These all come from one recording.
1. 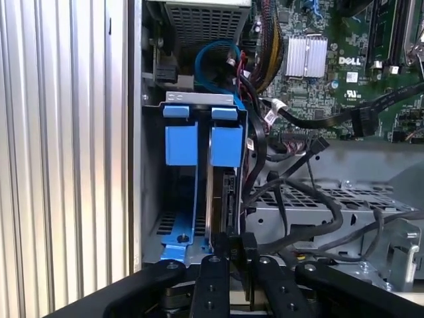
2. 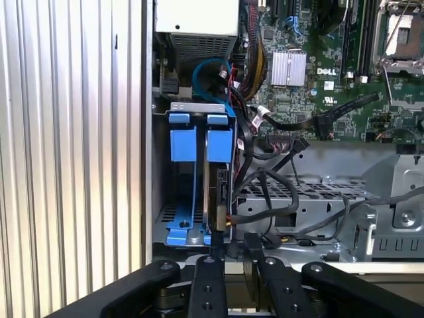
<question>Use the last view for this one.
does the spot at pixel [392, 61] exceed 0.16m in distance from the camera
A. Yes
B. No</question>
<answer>A</answer>
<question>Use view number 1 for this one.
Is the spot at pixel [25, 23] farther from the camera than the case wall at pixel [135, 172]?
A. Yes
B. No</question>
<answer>A</answer>
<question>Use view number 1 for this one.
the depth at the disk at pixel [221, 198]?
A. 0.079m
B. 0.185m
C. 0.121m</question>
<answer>B</answer>
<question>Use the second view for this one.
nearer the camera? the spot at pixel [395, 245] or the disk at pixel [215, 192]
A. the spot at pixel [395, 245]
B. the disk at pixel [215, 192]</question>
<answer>B</answer>
